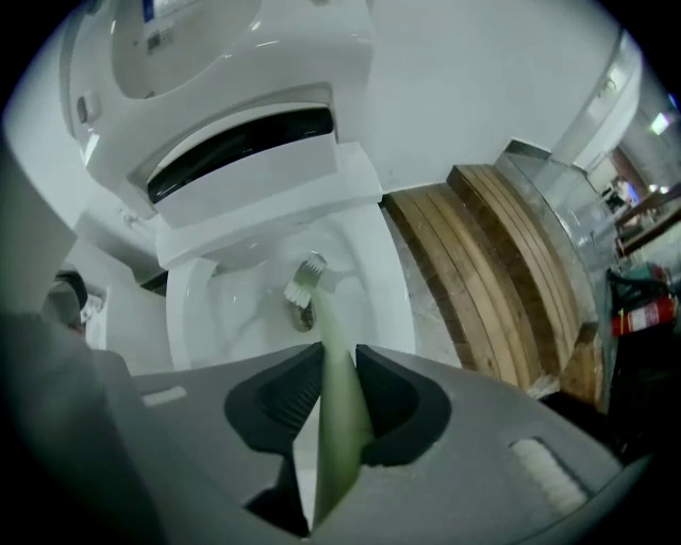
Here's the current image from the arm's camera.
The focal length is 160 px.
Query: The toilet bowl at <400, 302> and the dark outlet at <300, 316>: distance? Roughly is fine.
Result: About 0.31m
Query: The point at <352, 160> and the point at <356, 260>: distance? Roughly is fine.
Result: About 0.15m
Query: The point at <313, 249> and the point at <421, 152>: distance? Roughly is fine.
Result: About 0.54m
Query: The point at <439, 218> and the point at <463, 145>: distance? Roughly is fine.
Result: About 0.33m
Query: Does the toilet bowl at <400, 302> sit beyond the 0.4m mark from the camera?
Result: No
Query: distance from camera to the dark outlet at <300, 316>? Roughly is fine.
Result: About 0.42m
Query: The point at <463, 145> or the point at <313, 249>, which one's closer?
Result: The point at <313, 249>
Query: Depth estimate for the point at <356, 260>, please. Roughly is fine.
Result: About 0.21m
